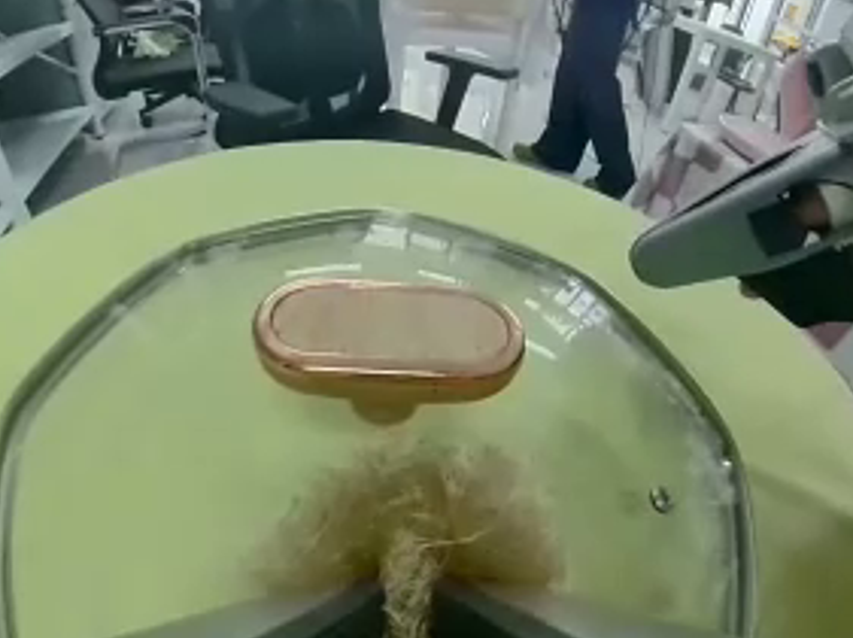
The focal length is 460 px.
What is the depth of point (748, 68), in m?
2.74
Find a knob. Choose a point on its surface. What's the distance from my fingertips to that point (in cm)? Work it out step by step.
Where the fingertips would meet: pixel (433, 566), depth ≈ 11.0 cm
Knob: pixel (387, 338), depth ≈ 12.0 cm
Forward = object depth - fingertip depth = 12.0 - 11.0 = 1.0 cm
Right of the fingertips ≈ -1.2 cm
Down from the fingertips ≈ -5.8 cm
Total distance = sqrt(forward^2 + right^2 + down^2) = sqrt(1.0^2 + (-1.2)^2 + (-5.8)^2) = 6.0 cm
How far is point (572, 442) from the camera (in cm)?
18.7
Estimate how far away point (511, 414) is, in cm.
19.4
